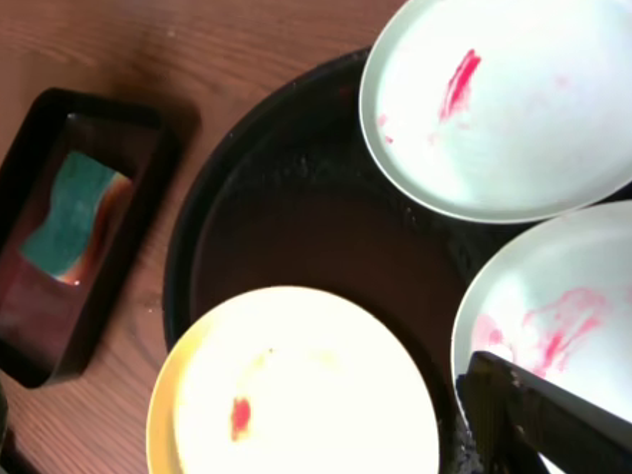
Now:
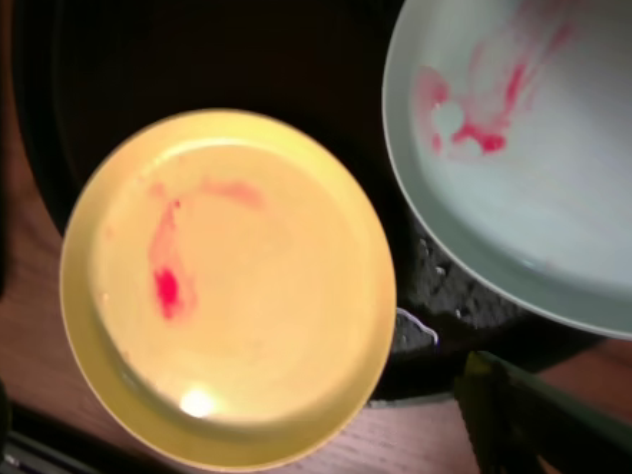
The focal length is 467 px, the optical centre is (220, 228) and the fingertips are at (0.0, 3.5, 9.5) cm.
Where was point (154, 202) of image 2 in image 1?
[253, 346]
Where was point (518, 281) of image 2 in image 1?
out of view
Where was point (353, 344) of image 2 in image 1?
out of view
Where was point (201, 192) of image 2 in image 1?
[292, 347]
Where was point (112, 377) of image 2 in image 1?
out of view
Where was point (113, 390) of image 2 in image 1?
out of view
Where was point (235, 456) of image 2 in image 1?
out of view
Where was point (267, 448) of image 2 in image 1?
out of view
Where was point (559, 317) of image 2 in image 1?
out of view
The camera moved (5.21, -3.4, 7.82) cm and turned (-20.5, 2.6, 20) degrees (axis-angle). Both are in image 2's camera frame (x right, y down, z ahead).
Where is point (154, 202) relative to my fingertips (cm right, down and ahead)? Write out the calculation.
In image 1: (253, 346)
Lens distortion: small
Without the rotation = (253, 346) rotated by (20.5, -2.6, -20) degrees = (240, 165)
Parallax in x = 240 - 154 = 86 px
Pixels from centre = 240 - 220 = 20 px
Depth = (focal length · move right - pixels from centre · move ahead) / parallax = (467 · 5.21 - 20 · 7.82) / 86 = (2433.07 - 156.4) / 86 = 2276.67 / 86 = 26.5 cm
Right of the camera = (x - centre x) · depth / focal length = (154 - 220) · 26.5 / 467 = -3.7 cm
Down from the camera = (y - centre y) · depth / focal length = (202 - 228) · 26.5 / 467 = -1.5 cm
From the fingertips = (right, down, depth) - fingertips = (-3.7, -1.5, 26.5) - (0.0, 3.5, 9.5) = (-3.7, -5.0, 17.0) cm
If I closed now, would that point be between the fingertips? no
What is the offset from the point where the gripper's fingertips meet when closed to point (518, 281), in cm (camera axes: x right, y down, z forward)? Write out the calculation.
In image 1: out of view, so can't triangulate
Depth by eye ≈ 20.2 cm
Right of the camera = (x - centre x) · depth / focal length = (518 - 220) · 20.2 / 467 = 12.9 cm
Down from the camera = (y - centre y) · depth / focal length = (281 - 228) · 20.2 / 467 = 2.3 cm
From the fingertips = (right, down, depth) - fingertips = (12.9, 2.3, 20.2) - (0.0, 3.5, 9.5) = (12.9, -1.2, 10.7) cm
If I closed now, would that point be between the fingertips? no
